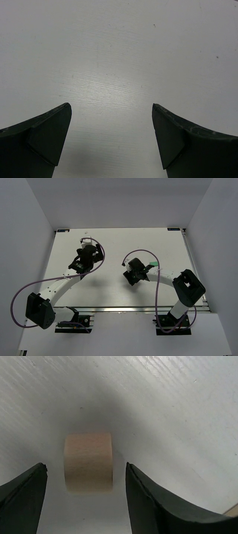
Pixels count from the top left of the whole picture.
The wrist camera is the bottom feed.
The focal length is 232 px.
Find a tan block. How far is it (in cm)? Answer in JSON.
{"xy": [88, 461], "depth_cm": 13.4}
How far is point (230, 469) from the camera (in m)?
0.16
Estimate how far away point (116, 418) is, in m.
0.15
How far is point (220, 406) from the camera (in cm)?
14.6
